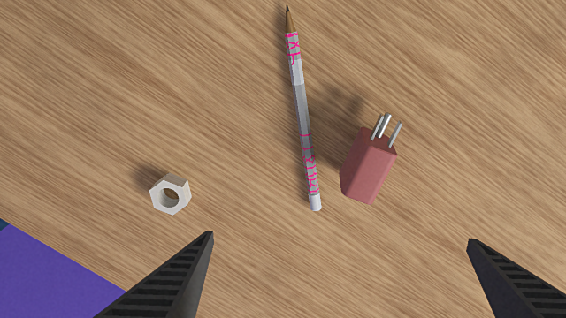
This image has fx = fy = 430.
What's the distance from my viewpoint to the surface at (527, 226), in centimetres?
32.3 cm.
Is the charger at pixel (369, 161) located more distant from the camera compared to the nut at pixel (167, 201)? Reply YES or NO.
NO.
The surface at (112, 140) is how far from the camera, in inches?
12.6 in.
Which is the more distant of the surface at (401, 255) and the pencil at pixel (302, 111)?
The surface at (401, 255).
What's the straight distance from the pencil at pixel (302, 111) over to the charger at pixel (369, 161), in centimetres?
5.8 cm.
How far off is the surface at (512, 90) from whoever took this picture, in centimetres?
28.5 cm.
